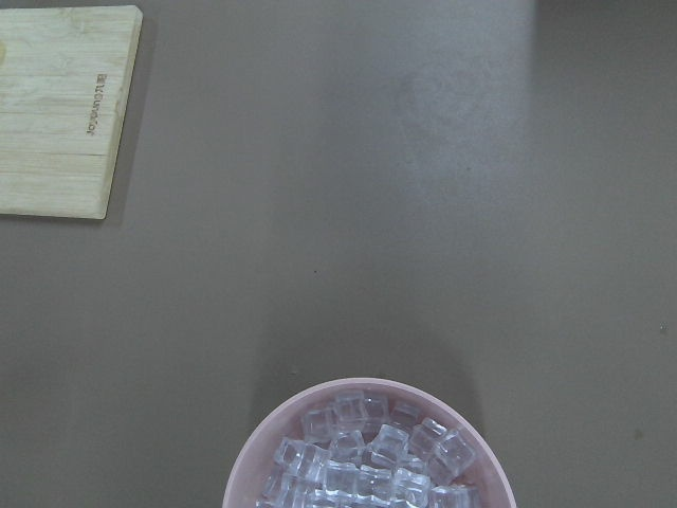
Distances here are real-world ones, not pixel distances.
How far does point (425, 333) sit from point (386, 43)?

Around 29 centimeters, point to point.

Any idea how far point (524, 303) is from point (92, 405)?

Close to 41 centimeters.

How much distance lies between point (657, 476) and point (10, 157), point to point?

It's about 68 centimeters.

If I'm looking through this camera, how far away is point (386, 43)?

50 centimeters from the camera.

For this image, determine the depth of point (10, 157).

Maybe 52 centimeters.

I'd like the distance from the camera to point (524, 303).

Point (524, 303) sits about 43 centimeters away.

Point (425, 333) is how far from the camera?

The camera is 44 centimeters from point (425, 333).

